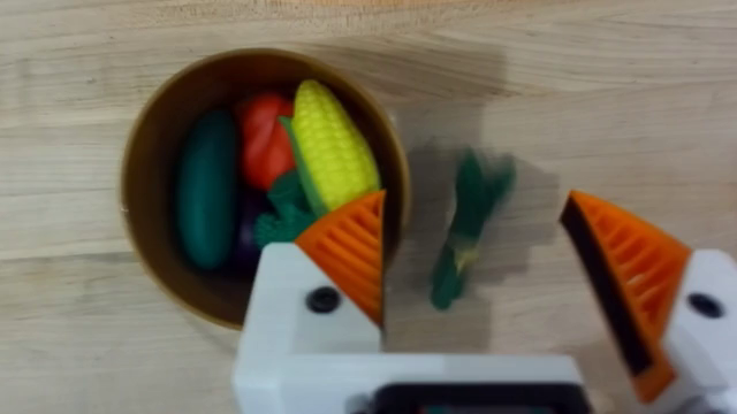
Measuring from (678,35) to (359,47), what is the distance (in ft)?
0.70

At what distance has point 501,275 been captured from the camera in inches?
11.61

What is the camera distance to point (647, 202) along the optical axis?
0.29 m

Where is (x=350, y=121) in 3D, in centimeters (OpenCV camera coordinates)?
(-0.7, -4.3, 20.3)

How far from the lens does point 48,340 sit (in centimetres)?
29.6

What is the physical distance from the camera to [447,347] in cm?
30.0

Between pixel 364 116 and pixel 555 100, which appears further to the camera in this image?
pixel 555 100

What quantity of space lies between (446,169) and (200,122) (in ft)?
0.52

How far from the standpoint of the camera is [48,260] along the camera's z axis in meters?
0.29

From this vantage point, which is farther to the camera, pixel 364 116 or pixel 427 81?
pixel 427 81

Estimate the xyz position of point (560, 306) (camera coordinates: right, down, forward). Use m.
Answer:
(0.138, 0.068, 0.298)

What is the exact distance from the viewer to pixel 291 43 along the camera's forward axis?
0.911 feet

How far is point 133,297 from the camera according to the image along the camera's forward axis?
11.57 inches

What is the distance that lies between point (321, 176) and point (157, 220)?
0.290 feet

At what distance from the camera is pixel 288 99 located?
23.2 cm

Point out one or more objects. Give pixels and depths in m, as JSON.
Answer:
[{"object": "vegetable", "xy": [466, 230], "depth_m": 0.274}, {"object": "toy corn cob", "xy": [332, 144], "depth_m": 0.192}, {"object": "bucket", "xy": [144, 184], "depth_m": 0.204}]

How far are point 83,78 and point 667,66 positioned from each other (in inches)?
15.40
